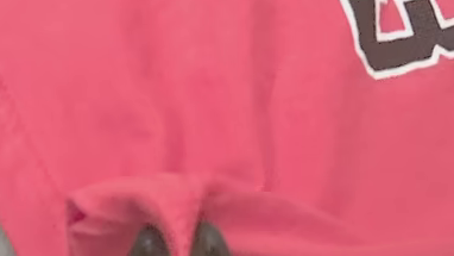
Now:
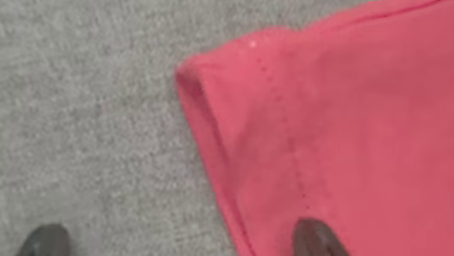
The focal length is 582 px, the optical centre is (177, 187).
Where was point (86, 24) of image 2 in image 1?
out of view
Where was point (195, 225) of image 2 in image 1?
out of view
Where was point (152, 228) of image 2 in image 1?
out of view
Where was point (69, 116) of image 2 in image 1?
out of view
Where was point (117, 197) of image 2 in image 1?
out of view
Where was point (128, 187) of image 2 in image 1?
out of view
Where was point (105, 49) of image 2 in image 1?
out of view
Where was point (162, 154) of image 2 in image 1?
out of view
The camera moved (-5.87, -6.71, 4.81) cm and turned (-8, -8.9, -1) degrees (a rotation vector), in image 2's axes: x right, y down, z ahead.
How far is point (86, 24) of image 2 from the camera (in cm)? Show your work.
In image 1: out of view, so can't triangulate
Depth by eye ≈ 10.8 cm
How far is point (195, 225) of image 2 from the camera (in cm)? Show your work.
In image 1: out of view, so can't triangulate
Depth by eye ≈ 10.6 cm
